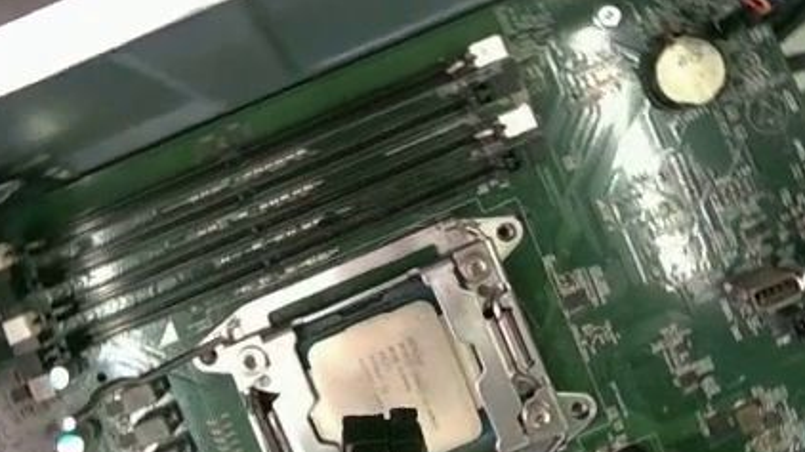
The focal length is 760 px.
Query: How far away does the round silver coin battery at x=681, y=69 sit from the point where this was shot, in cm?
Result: 21.6
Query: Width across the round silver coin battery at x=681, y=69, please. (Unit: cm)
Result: 2.2
